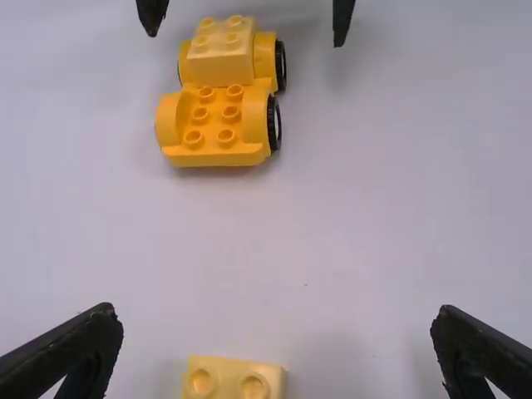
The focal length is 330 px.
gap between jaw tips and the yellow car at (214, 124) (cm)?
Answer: around 10.5 cm
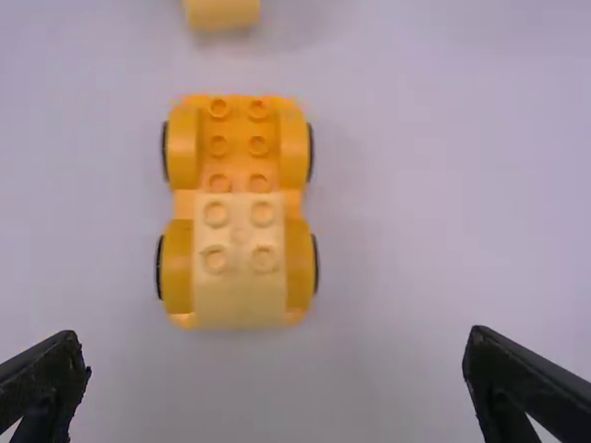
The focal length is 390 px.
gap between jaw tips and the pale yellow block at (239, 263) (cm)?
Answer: around 4.4 cm
